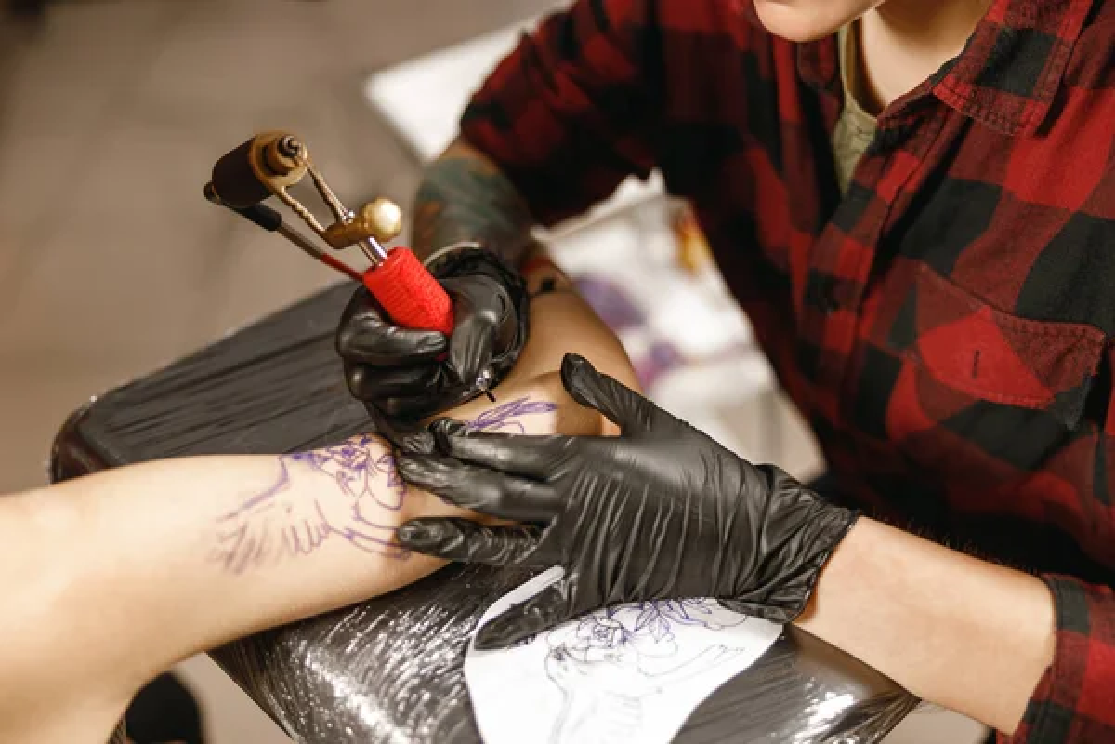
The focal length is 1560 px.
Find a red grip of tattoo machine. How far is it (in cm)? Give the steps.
Pixel: (409, 292)
Edges: (380, 265), (452, 332)
Apparent size = √((452 - 380)² + (332 - 265)²) = 98 px
Physical size ≈ 4.6 cm
Distance from the camera = focal length · physical size / apparent size = 1560 · 4.6 / 98 = 73.2 cm
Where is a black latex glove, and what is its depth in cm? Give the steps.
Pixel: (625, 516)
Edges: (406, 478), (840, 538)
Apparent size = √((840 - 406)² + (538 - 478)²) = 438 px
Physical size ≈ 20.3 cm
Distance from the camera = focal length · physical size / apparent size = 1560 · 20.3 / 438 = 72.3 cm
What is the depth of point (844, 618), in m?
0.722
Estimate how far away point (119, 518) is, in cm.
69.4
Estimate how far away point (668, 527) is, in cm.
72.3
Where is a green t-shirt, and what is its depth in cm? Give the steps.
Pixel: (852, 114)
Edges: (846, 192), (850, 26)
Apparent size = √((850 - 846)² + (192 - 26)²) = 166 px
Physical size ≈ 8.8 cm
Distance from the camera = focal length · physical size / apparent size = 1560 · 8.8 / 166 = 82.7 cm
